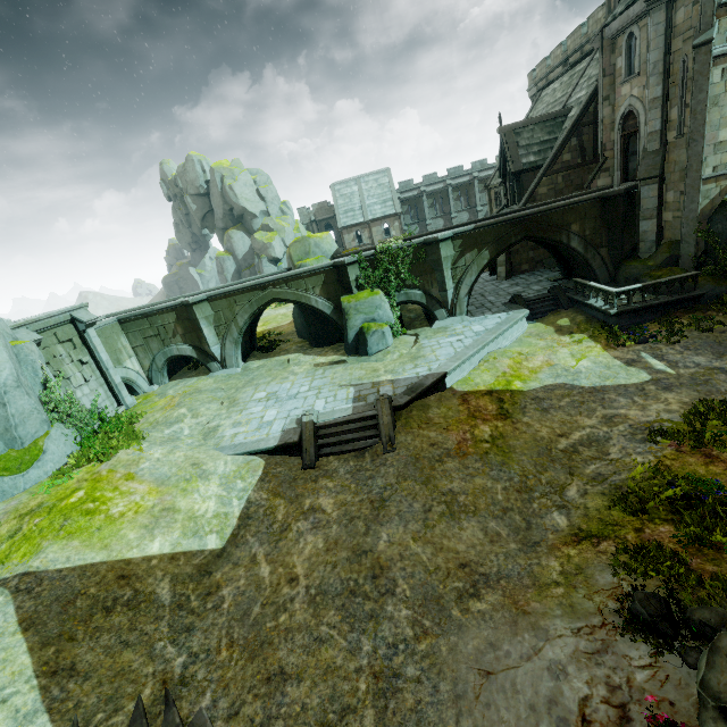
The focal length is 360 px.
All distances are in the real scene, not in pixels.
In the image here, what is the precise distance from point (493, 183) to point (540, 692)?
39.7 meters

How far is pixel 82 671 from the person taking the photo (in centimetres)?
736

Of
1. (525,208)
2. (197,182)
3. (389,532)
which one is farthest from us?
(197,182)

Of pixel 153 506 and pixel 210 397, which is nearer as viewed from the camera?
pixel 153 506

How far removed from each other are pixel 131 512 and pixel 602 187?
28.1 m

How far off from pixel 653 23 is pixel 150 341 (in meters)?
30.2

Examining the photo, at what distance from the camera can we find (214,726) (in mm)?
6641

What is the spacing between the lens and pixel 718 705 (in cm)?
436

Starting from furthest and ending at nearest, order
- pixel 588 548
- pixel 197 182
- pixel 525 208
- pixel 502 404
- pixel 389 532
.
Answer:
pixel 197 182
pixel 525 208
pixel 502 404
pixel 389 532
pixel 588 548

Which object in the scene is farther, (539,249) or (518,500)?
(539,249)

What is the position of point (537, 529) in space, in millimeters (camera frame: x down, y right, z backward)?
(4285, 4490, -9359)

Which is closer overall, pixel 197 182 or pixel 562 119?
pixel 562 119

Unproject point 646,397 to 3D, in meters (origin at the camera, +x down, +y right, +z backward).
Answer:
(1.17, 9.92, -12.72)

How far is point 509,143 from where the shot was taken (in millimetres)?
25984

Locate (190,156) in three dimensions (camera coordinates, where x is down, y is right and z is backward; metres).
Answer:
(-29.21, -24.41, -51.22)

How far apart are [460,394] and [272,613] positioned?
10.1 meters

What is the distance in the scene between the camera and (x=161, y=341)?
73.9ft

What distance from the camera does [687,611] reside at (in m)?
5.59

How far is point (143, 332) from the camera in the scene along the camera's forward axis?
22312 mm

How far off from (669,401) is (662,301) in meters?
7.03

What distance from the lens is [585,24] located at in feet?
88.1

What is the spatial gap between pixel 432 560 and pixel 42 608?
9083 mm

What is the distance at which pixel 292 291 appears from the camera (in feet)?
68.9
